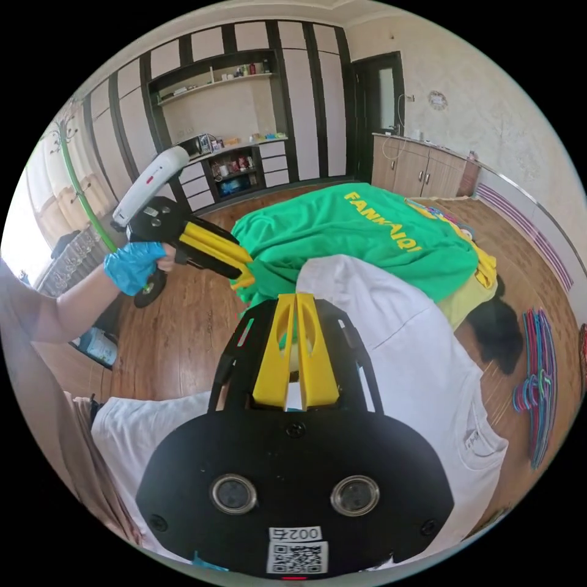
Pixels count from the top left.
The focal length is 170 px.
- Can you tell how far point (168,364) is from the camera?
- ~4.0ft
- Can you tell how far point (194,279) is from the camera?
- ~6.1ft
- Can you tell how far point (296,206) is from the camera?
- ~2.2ft
- Can you tell how far point (394,255) is from the camera?
- ~1.5ft
- Can you tell how far point (239,184) is from the camera?
- ~10.1ft
- Can you tell how far point (270,168) is from the camera?
- ~9.5ft
- Say whether point (277,361) is located less than 0.18ft from the camera that shot this. Answer yes or no.
- No
